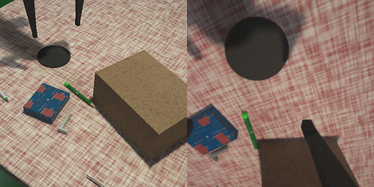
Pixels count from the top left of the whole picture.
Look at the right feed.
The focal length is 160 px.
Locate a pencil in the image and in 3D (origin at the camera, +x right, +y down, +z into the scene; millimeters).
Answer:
(250, 129), at (-58, 69, 298)

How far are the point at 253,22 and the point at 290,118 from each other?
0.178 m

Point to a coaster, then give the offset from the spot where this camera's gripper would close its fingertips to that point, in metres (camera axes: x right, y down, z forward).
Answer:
(256, 48), offset (-0.001, -0.093, 0.072)

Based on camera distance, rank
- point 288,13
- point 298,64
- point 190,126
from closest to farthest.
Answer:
point 190,126
point 288,13
point 298,64

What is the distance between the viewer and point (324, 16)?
0.718 feet

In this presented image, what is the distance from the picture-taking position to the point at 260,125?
30.6 centimetres

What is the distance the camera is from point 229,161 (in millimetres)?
354

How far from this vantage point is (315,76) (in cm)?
26.3

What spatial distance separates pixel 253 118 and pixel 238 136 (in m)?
0.058

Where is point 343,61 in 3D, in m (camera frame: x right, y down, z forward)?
(0.092, -0.048, 0.256)

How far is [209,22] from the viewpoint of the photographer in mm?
203

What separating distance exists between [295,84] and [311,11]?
0.106 meters

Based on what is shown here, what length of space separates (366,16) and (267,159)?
0.878ft

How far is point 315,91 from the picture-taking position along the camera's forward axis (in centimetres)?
27.8

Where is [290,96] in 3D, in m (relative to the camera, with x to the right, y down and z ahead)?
(0.016, 0.006, 0.279)

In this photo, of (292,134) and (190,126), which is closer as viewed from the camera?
(190,126)

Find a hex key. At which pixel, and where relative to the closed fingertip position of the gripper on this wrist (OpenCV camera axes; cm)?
(218, 152), offset (-9.9, 9.7, 17.1)

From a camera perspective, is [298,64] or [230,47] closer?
[230,47]

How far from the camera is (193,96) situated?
25.8 centimetres

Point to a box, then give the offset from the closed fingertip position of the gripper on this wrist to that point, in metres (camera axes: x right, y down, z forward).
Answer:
(211, 131), offset (-0.092, 0.040, 0.120)

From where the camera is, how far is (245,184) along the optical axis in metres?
0.407
